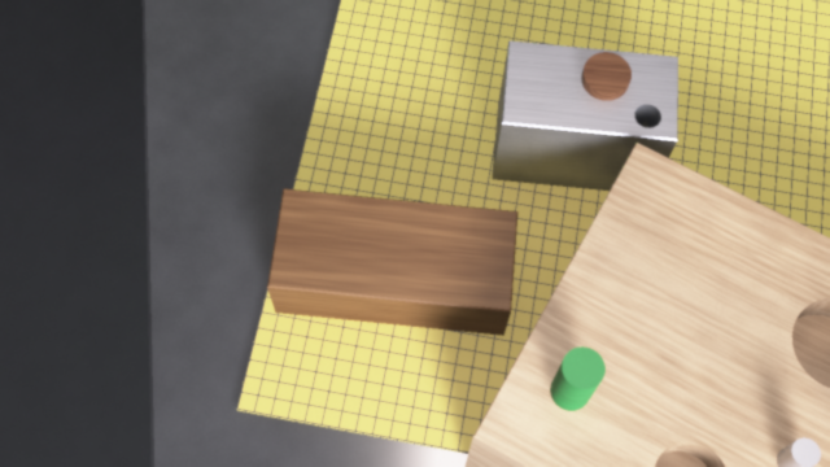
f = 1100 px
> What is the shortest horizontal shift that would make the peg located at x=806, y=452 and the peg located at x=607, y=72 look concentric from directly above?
205 millimeters
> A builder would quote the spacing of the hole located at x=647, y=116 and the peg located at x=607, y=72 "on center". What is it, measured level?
29 millimeters
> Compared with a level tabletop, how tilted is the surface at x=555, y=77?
0°
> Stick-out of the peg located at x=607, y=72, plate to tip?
7 millimeters
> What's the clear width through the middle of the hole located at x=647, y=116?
13 millimeters
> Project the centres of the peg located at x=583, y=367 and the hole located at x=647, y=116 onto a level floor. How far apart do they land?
150 millimeters
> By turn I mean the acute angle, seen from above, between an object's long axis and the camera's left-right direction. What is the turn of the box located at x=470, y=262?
6°
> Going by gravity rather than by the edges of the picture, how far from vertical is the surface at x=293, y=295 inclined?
2°
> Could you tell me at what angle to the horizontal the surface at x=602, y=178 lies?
90°
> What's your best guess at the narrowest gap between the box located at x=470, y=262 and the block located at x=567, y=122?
36 millimeters
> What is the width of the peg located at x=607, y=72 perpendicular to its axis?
24 millimeters
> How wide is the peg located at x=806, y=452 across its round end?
12 millimeters
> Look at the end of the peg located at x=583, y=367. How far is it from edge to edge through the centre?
18 millimeters
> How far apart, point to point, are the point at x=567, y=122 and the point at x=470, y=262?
85 millimeters
